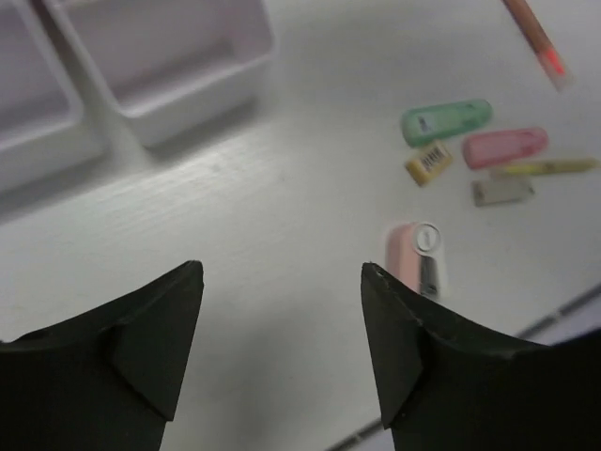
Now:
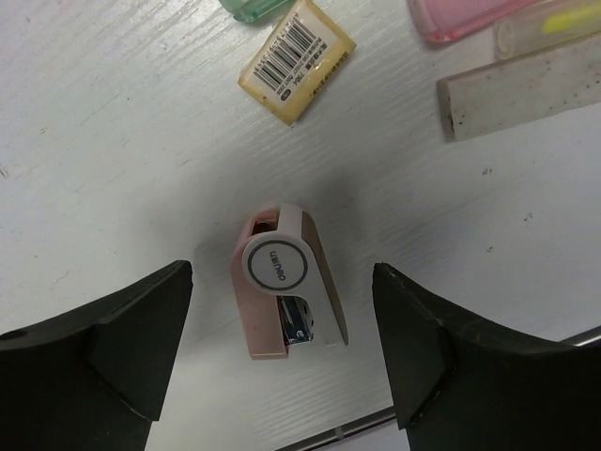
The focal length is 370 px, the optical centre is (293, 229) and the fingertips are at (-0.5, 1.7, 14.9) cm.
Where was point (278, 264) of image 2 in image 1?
[427, 237]
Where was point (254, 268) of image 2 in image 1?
[416, 237]
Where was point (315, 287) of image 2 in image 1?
[440, 251]
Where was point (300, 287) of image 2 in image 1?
[434, 250]
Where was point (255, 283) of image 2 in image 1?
[415, 246]
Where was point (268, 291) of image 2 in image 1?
[419, 252]
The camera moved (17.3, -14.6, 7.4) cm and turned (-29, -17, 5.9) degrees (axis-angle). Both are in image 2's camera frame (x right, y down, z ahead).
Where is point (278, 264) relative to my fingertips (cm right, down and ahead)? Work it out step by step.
Same point in image 1: (427, 237)
Lens distortion: small
Corrected for the turn = (427, 237) rotated by (29, 17, -5.9) degrees = (597, -14)
Shift in x = 597 - 278 = 319 px
Pixels from centre = 597 - 293 = 304 px
Depth = (focal length * move right - pixels from centre * move ahead) / shift = (370 * 17.3 - 304 * 7.4) / 319 = (6401 - 2249.6) / 319 = 4151.4 / 319 = 13.0 cm
Right of the camera = (x - centre x) * depth / focal length = (278 - 293) * 13.0 / 370 = -0.5 cm
Down from the camera = (y - centre y) * depth / focal length = (264 - 229) * 13.0 / 370 = 1.2 cm
From the fingertips = (right, down, depth) - fingertips = (-0.5, 1.2, 13.0) - (-0.5, 1.7, 14.9) = (0.0, -0.5, -1.9) cm
Is that point where the fingertips would close? maybe
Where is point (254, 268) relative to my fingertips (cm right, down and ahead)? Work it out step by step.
Same point in image 1: (416, 237)
Lens distortion: small
Corrected for the turn = (416, 237) rotated by (29, 17, -5.9) degrees = (580, -11)
Shift in x = 580 - 254 = 326 px
Pixels from centre = 580 - 293 = 287 px
Depth = (focal length * move right - pixels from centre * move ahead) / shift = (370 * 17.3 - 287 * 7.4) / 326 = (6401 - 2123.8) / 326 = 4277.2 / 326 = 13.1 cm
Right of the camera = (x - centre x) * depth / focal length = (254 - 293) * 13.1 / 370 = -1.4 cm
Down from the camera = (y - centre y) * depth / focal length = (268 - 229) * 13.1 / 370 = 1.4 cm
From the fingertips = (right, down, depth) - fingertips = (-1.4, 1.4, 13.1) - (-0.5, 1.7, 14.9) = (-0.9, -0.3, -1.8) cm
Is that point where the fingertips would close? maybe
